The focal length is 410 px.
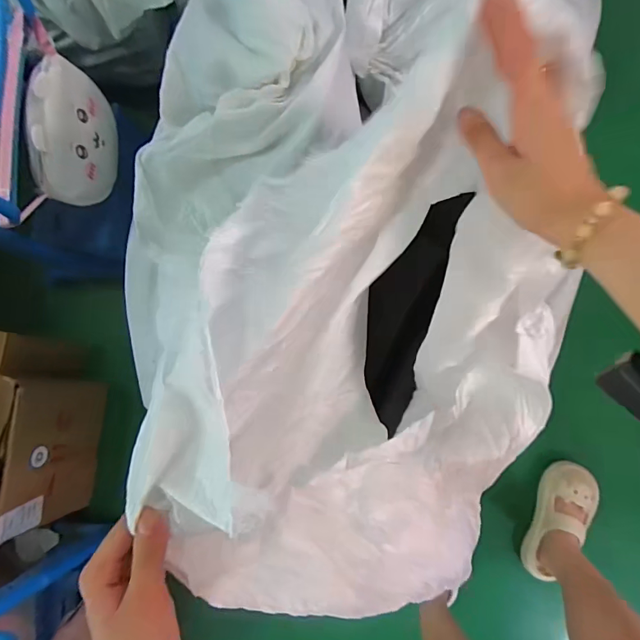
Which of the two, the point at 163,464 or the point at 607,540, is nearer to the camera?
the point at 163,464

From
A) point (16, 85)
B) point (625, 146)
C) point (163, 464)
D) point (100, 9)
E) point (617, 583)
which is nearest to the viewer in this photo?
point (163, 464)

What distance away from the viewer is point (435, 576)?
42.0 centimetres

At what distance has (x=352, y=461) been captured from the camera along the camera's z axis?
48.3 cm

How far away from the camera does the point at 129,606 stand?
9.79 inches

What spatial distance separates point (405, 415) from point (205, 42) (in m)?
0.636

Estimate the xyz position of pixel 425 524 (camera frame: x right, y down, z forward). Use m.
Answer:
(0.116, 0.224, 0.455)

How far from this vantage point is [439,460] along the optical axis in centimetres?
49.8

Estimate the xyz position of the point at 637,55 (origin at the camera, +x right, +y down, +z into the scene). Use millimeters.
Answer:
(831, -693, 1085)

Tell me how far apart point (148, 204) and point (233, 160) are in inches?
5.98

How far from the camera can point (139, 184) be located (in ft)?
2.113

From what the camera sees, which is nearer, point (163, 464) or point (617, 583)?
point (163, 464)

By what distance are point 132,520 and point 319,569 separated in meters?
0.179

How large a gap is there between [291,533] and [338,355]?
241 mm

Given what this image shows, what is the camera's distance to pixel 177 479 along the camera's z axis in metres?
0.242

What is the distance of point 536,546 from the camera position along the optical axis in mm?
912

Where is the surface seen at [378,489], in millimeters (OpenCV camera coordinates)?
(66, 191, 467)

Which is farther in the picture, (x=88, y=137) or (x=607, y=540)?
(x=607, y=540)

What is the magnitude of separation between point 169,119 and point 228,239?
487 millimetres

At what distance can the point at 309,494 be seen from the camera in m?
0.413

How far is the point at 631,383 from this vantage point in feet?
0.894

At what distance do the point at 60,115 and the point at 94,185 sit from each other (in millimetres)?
125

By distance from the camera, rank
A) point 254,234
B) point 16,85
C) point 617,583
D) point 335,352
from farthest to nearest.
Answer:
point 617,583, point 16,85, point 335,352, point 254,234
